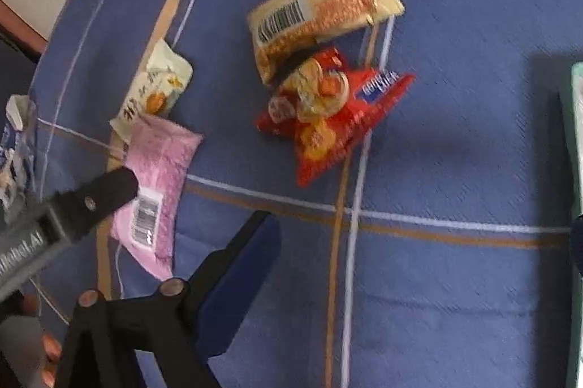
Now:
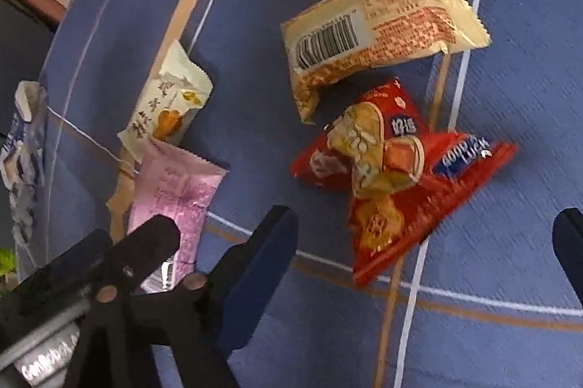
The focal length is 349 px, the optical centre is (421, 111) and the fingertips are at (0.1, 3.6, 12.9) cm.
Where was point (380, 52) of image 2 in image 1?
[319, 23]
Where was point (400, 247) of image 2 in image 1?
[332, 156]
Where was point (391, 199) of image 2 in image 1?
[325, 121]
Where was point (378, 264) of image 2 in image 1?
[317, 171]
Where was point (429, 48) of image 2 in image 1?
[358, 19]
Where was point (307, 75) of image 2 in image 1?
[266, 46]
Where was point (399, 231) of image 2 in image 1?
[332, 145]
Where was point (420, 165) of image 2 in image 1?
[346, 93]
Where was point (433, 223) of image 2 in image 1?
[358, 137]
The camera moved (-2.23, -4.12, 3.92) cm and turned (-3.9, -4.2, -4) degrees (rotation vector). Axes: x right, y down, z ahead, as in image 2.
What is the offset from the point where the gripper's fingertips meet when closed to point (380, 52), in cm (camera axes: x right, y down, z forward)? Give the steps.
Same point in image 1: (319, 23)
Lens distortion: too large to triangulate
Depth by eye: about 15.2 cm
Right of the camera = (x - centre x) * depth / focal length = (380 - 421) * 15.2 / 349 = -1.8 cm
Down from the camera = (y - centre y) * depth / focal length = (52 - 111) * 15.2 / 349 = -2.6 cm
From the fingertips = (right, down, depth) - fingertips = (-1.8, -2.6, 15.2) - (0.1, 3.6, 12.9) = (-1.9, -6.2, 2.3) cm
Would the fingertips close on that exact spot? no
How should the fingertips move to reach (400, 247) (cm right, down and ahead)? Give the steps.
Same point in image 1: (332, 156)
Lens distortion: small
With the camera's turn undone = (332, 156) rotated by (3.9, 4.2, 4) degrees = (357, 126)
Shift in y = 126 - 247 = -121 px
Pixels from centre = 126 - 111 = 15 px
Depth = (focal length * move down - pixels from centre * move ahead) / shift = (349 * (-4.12) - 15 * 3.92) / (-121) = (-1437.88 - 58.8) / (-121) = -1496.68 / (-121) = 12.4 cm
Right of the camera: about -0.8 cm
Down from the camera: about 5.1 cm
From the fingertips = (right, down, depth) - fingertips = (-0.8, 5.1, 12.4) - (0.1, 3.6, 12.9) = (-0.9, 1.5, -0.5) cm
Would the fingertips close on that exact spot? maybe
